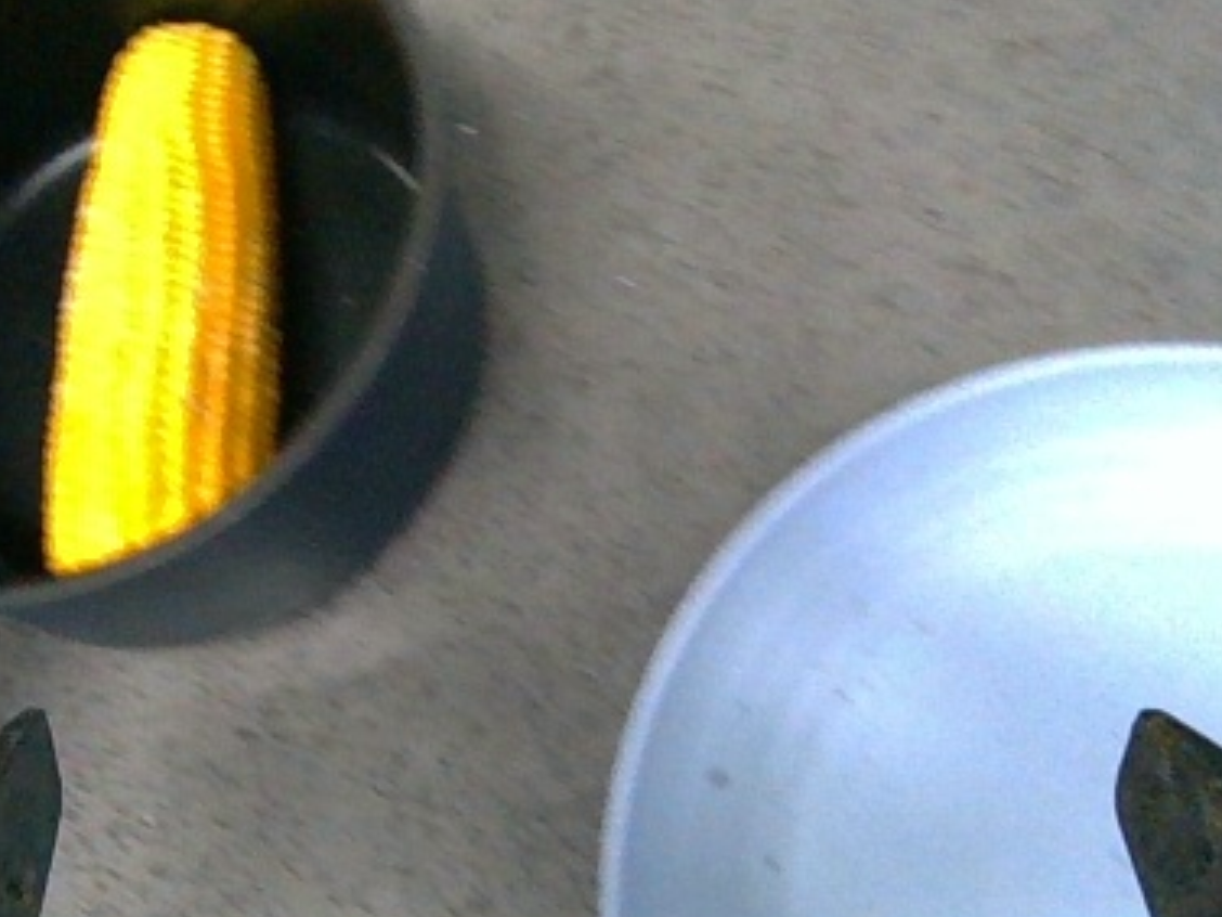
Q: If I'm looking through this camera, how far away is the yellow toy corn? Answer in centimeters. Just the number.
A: 28.6
